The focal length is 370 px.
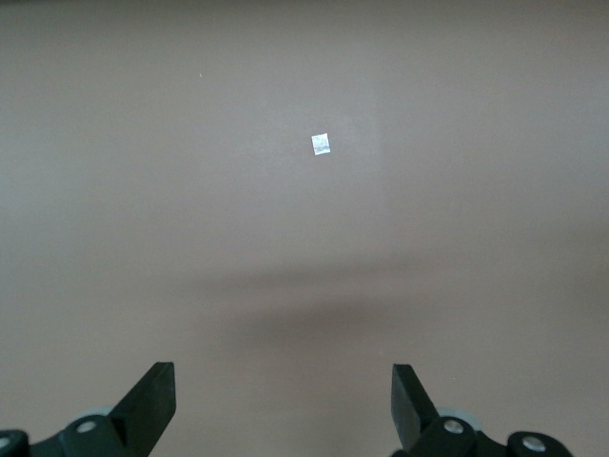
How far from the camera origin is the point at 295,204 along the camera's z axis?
1.895ft

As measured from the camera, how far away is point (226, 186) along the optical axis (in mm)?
576

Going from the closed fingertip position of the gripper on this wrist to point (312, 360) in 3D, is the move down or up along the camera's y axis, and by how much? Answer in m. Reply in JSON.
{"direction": "down", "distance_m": 0.148}

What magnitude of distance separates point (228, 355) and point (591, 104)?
27.22 inches

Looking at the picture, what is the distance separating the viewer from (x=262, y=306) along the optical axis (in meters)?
0.60

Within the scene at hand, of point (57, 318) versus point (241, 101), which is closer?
point (241, 101)

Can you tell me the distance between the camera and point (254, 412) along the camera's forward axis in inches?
24.34

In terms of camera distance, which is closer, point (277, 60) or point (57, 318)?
point (277, 60)

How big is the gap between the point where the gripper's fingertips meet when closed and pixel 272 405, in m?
0.51

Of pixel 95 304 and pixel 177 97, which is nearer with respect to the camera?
pixel 177 97

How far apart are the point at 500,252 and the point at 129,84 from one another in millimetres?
634

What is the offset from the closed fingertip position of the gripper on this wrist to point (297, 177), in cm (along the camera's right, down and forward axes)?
(-0.5, -14.8, 40.9)

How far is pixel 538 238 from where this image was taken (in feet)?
1.91

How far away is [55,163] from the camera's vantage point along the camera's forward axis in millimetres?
574

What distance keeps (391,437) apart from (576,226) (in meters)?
0.46

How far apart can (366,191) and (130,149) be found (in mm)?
373

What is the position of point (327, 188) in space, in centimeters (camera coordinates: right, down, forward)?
(3.2, -6.8, 57.5)

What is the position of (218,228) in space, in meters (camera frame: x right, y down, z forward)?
(-0.141, -0.007, 0.583)

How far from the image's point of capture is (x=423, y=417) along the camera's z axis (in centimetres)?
11.3

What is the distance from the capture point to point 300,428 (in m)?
0.62

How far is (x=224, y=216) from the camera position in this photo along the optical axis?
581 mm

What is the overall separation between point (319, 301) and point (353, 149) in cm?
24.5

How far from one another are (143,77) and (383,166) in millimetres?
391

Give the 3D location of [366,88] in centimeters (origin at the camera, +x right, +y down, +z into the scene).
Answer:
(9.0, -21.9, 55.8)

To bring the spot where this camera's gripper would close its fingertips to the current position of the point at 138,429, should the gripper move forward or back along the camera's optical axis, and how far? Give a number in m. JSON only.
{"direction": "back", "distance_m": 0.045}
